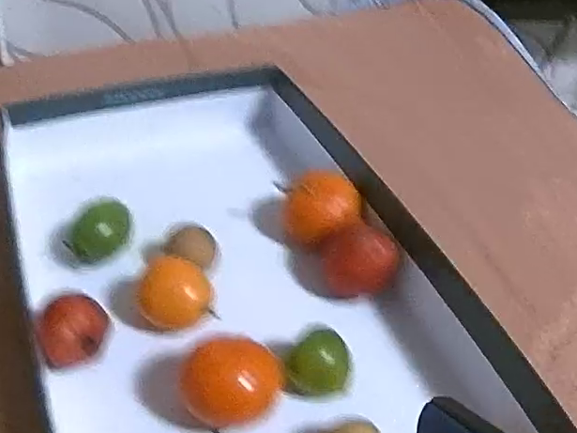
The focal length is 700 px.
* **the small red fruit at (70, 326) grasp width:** 3.1 centimetres
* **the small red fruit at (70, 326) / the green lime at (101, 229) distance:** 6.7 centimetres
